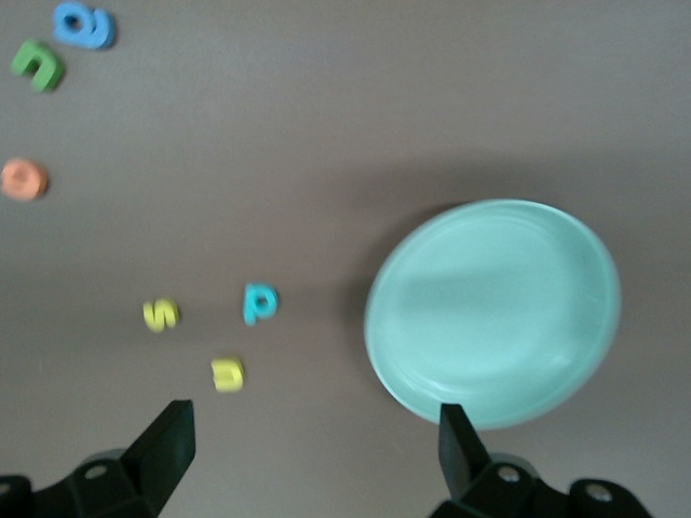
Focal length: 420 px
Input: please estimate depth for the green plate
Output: 34.7cm
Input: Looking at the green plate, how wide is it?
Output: 20.0cm
